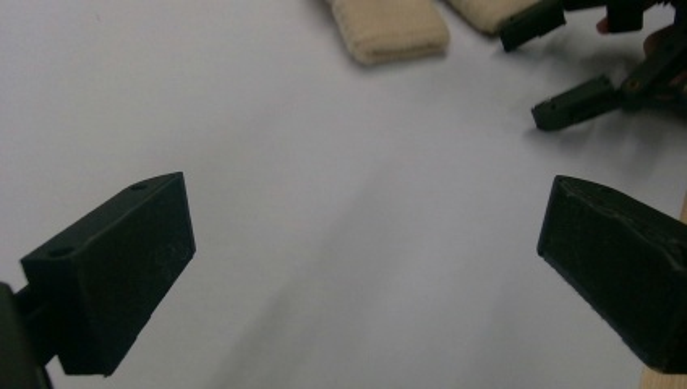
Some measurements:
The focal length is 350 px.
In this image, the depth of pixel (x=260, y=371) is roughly 142 mm.
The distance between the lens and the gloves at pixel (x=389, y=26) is 225 mm.
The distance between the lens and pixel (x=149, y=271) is 68 mm.
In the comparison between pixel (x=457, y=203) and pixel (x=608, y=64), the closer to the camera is pixel (x=457, y=203).
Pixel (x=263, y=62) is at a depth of 227 mm.
